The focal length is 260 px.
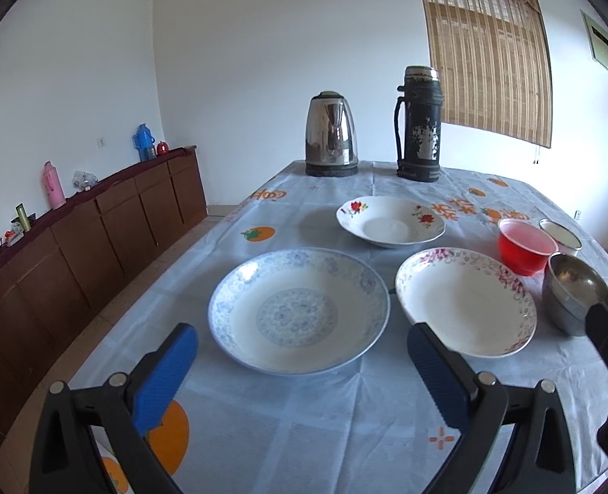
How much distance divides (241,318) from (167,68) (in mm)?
2827

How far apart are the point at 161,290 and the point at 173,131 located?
259.5 centimetres

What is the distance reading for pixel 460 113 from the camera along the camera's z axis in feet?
4.888

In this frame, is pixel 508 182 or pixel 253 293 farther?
pixel 508 182

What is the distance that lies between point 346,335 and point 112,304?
6.354 ft

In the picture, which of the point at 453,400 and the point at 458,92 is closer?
the point at 453,400

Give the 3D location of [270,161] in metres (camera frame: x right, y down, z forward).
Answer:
(-0.294, -0.757, 2.146)

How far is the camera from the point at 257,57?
5.437 ft

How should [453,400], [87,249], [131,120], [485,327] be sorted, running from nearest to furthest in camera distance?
[453,400] < [485,327] < [87,249] < [131,120]

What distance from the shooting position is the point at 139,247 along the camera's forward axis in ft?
5.755

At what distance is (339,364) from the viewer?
174 mm

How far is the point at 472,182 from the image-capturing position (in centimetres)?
65.1

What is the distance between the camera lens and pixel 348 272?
0.291m

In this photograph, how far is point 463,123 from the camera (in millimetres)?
1522

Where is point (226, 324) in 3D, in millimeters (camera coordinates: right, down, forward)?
(-76, 77, 234)

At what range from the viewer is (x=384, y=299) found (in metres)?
0.233

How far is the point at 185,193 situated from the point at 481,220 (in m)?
2.395

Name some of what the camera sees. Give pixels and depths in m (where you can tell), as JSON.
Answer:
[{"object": "red bowl", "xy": [524, 247]}, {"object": "pink-flowered plate", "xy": [464, 301], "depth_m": 0.251}, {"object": "dark thermos", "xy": [419, 125], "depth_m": 0.573}, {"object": "steel kettle", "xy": [331, 139], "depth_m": 0.665}, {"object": "steel bowl", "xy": [574, 290]}, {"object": "red-flowered plate", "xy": [390, 221], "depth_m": 0.435}]
